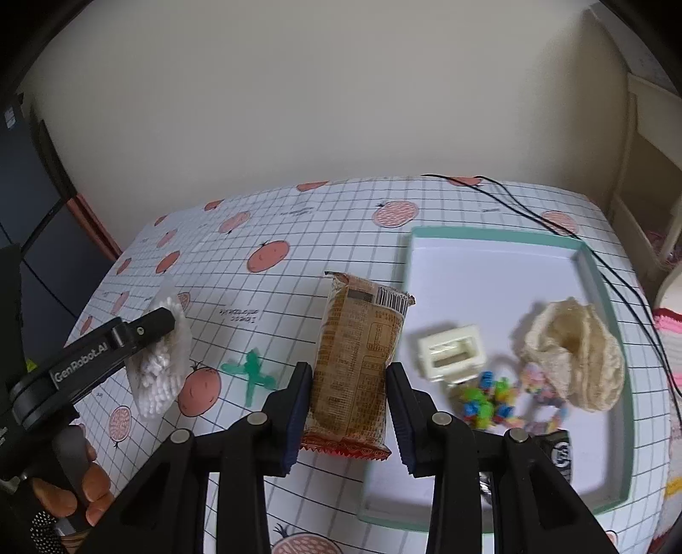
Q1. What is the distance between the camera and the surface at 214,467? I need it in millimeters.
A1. approx. 61 millimeters

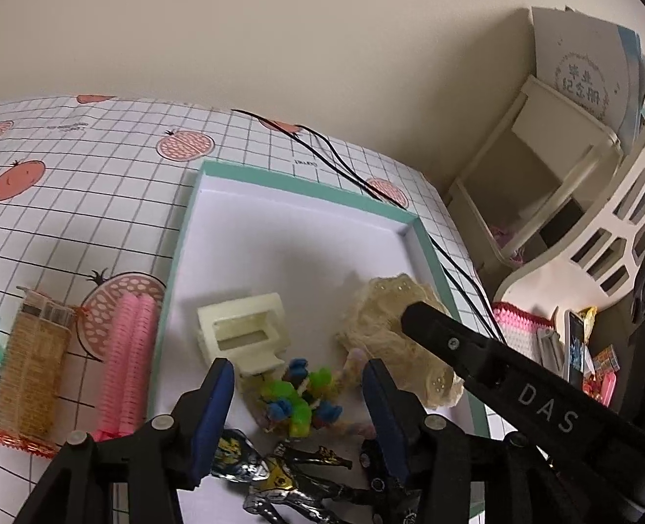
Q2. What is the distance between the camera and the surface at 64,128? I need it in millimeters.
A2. approx. 242 millimeters

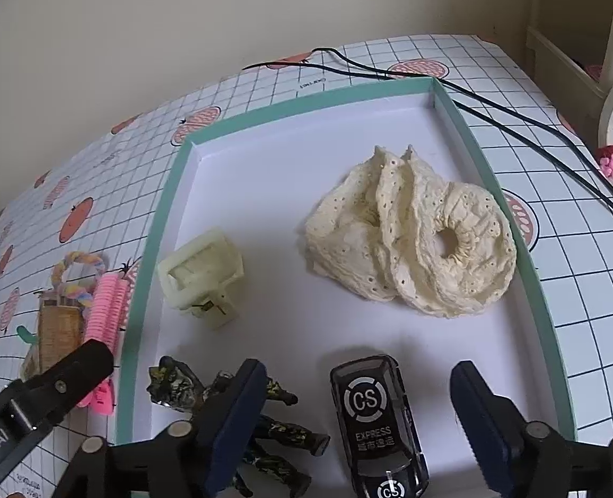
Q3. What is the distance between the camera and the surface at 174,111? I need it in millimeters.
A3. approx. 411 millimeters

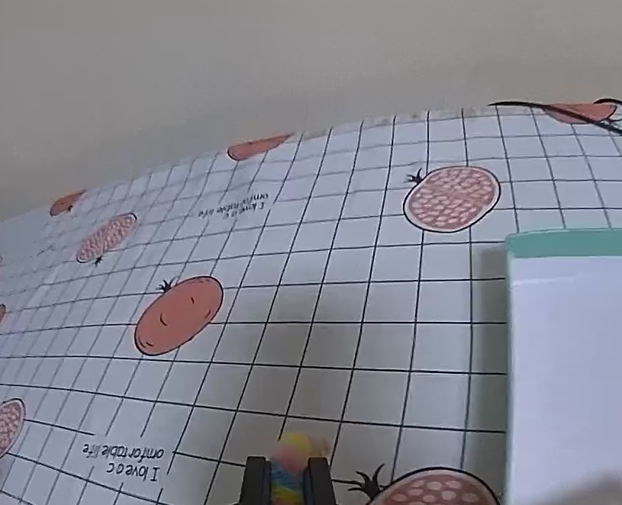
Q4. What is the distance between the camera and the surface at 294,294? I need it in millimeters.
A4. approx. 281 millimeters

